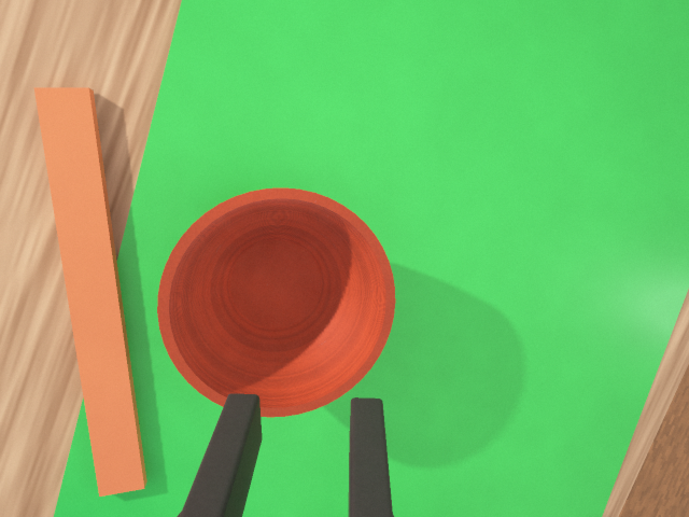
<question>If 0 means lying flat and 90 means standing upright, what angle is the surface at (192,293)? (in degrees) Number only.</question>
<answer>63</answer>
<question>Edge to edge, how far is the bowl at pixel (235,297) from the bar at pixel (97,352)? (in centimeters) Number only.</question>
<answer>3</answer>
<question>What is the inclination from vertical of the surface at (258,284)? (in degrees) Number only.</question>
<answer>90</answer>
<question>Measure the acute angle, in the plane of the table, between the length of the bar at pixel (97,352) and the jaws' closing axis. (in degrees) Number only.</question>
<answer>86</answer>
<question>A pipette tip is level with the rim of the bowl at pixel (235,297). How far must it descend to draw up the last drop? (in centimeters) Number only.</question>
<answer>4</answer>
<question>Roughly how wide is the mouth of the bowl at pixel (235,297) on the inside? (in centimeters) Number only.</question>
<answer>8</answer>
